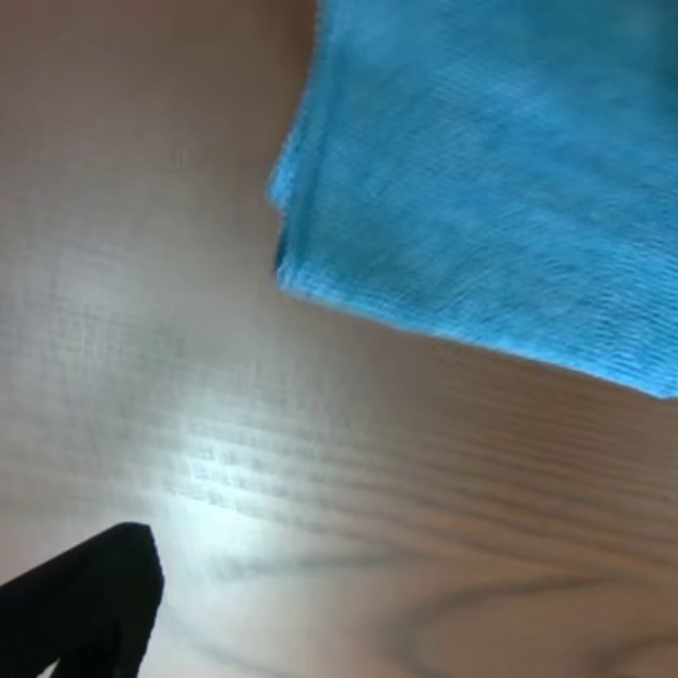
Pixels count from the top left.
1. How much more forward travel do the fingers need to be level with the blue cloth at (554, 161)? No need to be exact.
Roughly 10 centimetres ahead of the tips.
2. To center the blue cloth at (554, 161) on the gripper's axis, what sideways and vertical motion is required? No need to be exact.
I'd say 3 centimetres to the right and 4 centimetres up.
